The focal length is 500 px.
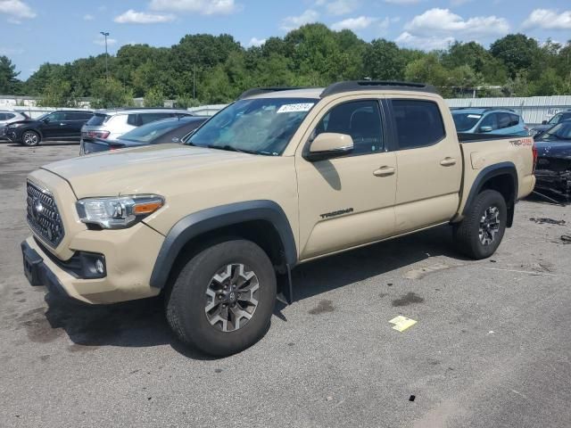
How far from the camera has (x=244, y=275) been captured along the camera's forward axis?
3.65m

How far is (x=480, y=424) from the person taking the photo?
291 centimetres

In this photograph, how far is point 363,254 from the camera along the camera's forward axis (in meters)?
6.14

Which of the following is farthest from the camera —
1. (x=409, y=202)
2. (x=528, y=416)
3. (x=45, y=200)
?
(x=409, y=202)

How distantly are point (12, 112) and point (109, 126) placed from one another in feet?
43.9

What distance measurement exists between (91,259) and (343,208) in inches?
79.5

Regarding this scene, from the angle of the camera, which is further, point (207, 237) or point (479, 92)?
point (479, 92)

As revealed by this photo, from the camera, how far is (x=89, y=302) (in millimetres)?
3268

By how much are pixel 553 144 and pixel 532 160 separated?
12.9ft

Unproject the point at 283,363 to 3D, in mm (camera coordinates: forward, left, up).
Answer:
(3580, 16, -1064)

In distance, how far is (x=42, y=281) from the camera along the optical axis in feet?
11.6

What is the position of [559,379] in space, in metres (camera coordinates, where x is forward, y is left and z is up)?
(3.38, -1.85, -1.11)

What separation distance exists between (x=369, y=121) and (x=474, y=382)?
7.81ft

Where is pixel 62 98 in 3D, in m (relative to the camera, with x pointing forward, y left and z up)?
(50.84, 22.51, 11.68)

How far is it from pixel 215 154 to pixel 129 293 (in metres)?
1.33

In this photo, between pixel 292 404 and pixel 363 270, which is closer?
pixel 292 404

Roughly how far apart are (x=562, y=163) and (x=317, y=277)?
6308 millimetres

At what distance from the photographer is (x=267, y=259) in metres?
3.75

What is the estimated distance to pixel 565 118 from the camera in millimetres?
14117

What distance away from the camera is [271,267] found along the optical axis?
3787 mm

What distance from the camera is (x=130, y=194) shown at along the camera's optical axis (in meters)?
3.18

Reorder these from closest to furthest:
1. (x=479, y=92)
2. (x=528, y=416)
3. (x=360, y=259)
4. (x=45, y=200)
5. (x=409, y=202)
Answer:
(x=528, y=416) < (x=45, y=200) < (x=409, y=202) < (x=360, y=259) < (x=479, y=92)

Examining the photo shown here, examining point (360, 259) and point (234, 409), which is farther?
point (360, 259)
